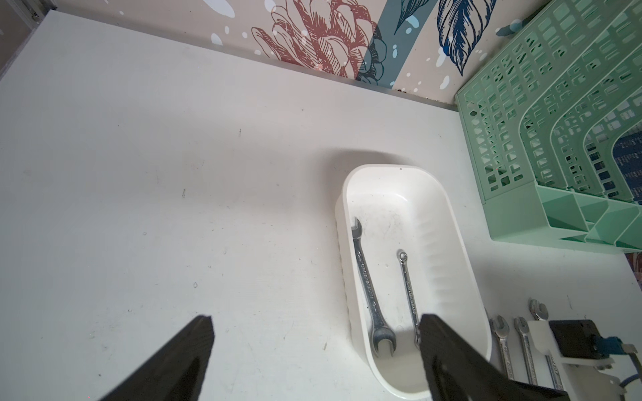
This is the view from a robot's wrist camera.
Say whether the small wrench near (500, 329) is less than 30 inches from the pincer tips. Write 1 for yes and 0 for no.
1
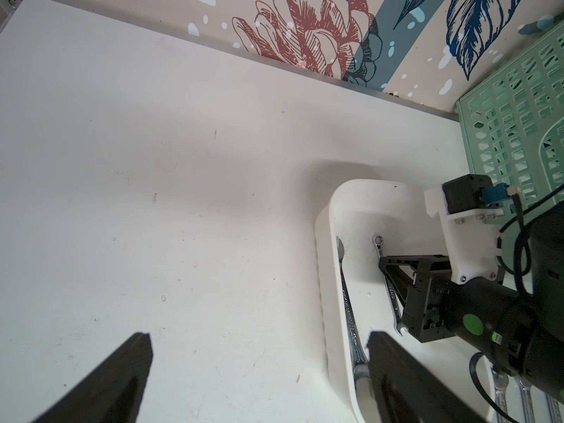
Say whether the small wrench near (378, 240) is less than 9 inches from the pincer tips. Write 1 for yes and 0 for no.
0
